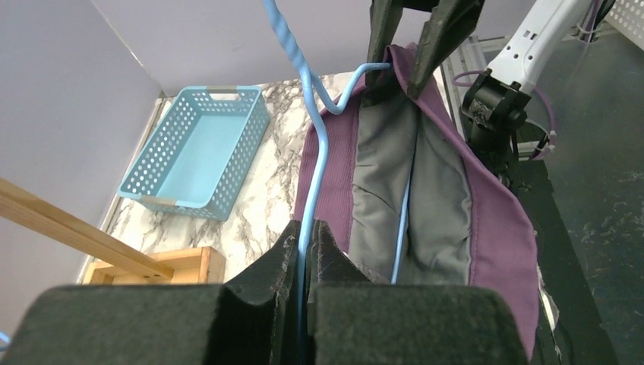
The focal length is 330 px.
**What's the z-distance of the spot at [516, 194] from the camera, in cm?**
Around 53.3 cm

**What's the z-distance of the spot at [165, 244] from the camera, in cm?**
Around 63.1 cm

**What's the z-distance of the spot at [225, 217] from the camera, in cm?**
Around 62.1 cm

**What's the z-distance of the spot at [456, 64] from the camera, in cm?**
Around 72.8 cm

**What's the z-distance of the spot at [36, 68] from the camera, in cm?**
Around 59.1 cm

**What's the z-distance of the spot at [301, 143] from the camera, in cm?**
Around 69.9 cm

